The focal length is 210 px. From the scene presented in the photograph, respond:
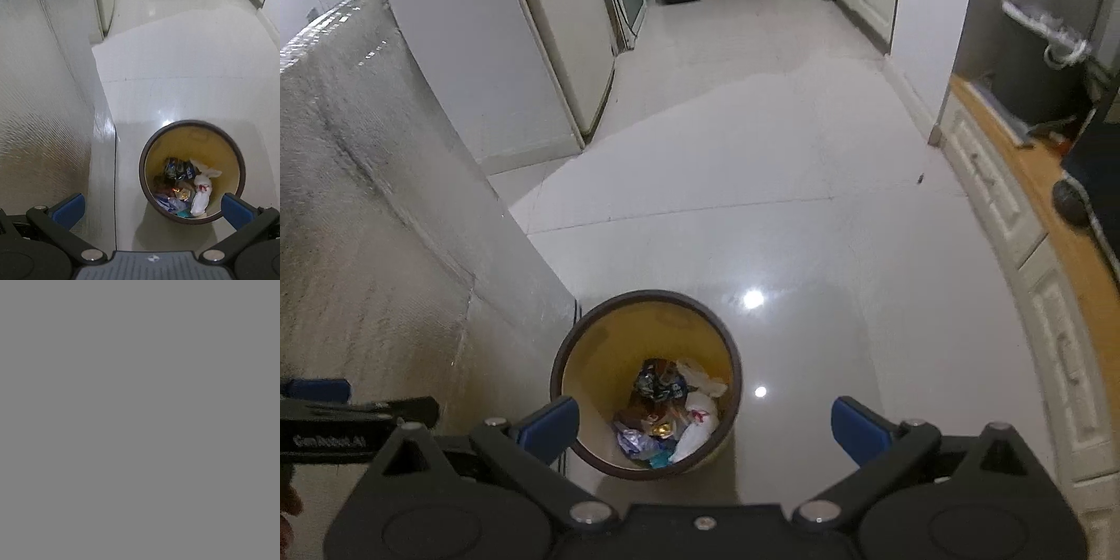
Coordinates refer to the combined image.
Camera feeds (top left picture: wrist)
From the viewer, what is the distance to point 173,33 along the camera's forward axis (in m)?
1.033

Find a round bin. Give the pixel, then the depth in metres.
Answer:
(192, 172), 0.599 metres

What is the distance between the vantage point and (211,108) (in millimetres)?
812

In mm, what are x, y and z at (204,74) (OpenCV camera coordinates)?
(294, -310, 895)

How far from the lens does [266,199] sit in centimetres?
64.0

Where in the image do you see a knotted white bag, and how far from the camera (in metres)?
(202,194), 0.562 metres

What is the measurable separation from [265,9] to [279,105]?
0.805 metres

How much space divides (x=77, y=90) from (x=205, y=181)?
0.439 meters

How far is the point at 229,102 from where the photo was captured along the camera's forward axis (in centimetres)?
82.2

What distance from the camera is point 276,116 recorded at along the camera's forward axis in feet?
2.570

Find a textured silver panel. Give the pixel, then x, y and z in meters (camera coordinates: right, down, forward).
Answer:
(1, 83), at (-0.104, -0.043, 0.125)

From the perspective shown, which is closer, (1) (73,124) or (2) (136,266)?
(2) (136,266)

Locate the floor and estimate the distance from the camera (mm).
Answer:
[181, 69], 909 mm

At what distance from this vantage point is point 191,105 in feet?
2.697

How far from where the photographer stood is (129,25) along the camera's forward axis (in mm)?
1081

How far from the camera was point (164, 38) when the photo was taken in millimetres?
1015

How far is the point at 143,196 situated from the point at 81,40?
20.60 inches

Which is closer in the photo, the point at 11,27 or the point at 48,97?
the point at 11,27

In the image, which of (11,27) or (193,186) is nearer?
(11,27)

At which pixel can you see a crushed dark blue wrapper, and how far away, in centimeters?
[178,169], 61.0 centimeters

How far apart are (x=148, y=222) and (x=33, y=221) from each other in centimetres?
61.6

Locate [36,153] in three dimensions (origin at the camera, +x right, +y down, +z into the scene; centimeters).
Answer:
(-10.3, 1.2, 18.6)
